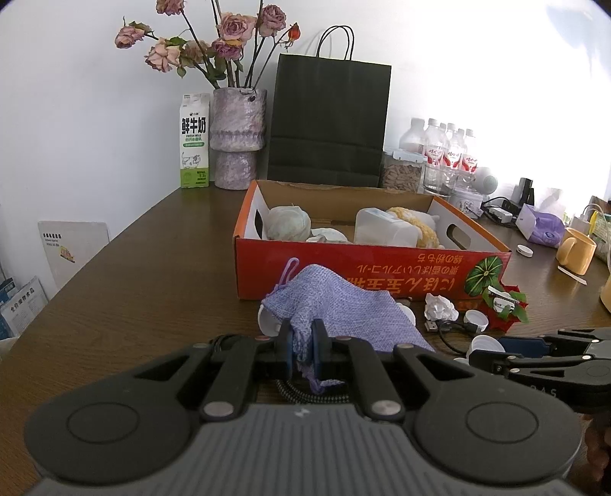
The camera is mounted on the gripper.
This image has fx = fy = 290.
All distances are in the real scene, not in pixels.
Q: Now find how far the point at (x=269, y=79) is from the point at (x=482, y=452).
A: 75.1 cm
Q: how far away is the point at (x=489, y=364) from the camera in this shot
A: 18.0 cm
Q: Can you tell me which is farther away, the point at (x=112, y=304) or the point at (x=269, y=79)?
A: The point at (x=269, y=79)
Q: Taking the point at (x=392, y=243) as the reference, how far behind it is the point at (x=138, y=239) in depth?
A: 5.6 cm
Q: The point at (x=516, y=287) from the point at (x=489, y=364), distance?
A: 14.3 cm
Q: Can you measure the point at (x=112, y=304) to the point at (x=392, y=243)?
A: 33.3 cm
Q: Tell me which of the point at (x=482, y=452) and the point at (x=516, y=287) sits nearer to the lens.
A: The point at (x=482, y=452)
